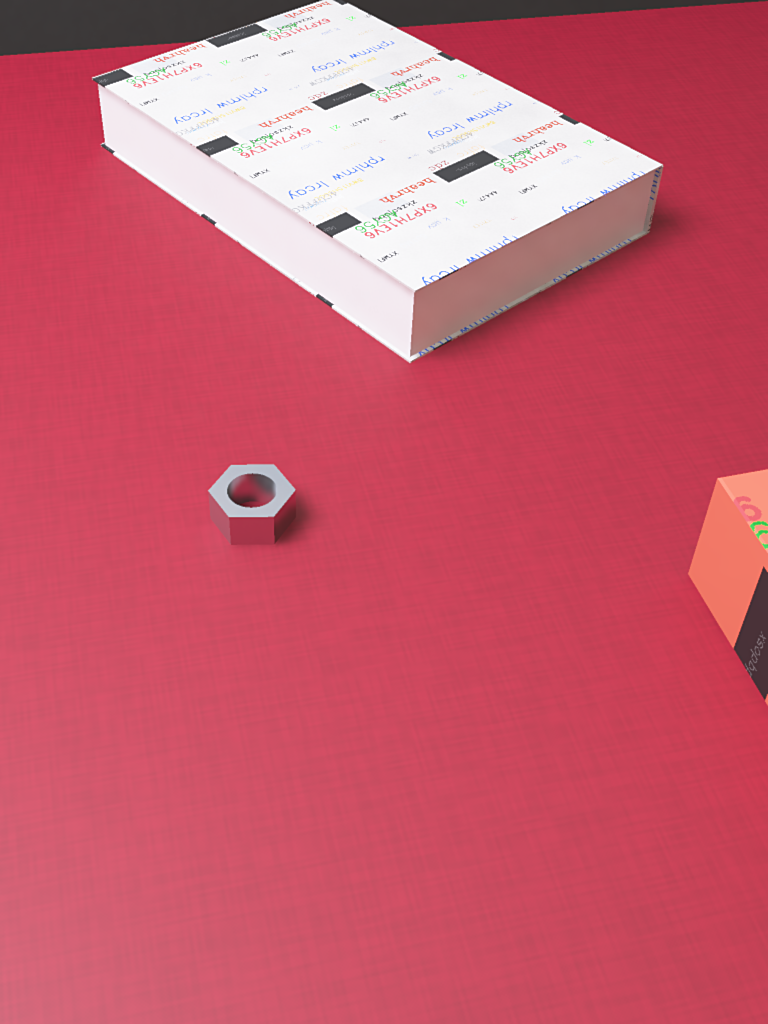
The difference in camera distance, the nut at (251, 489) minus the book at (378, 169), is -101 millimeters.
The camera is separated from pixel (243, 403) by 489 millimeters.
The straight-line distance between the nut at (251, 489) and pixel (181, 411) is 57 millimeters.
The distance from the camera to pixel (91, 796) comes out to 364 millimeters.
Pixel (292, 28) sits 642 millimeters from the camera.
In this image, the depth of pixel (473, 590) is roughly 425 millimeters.
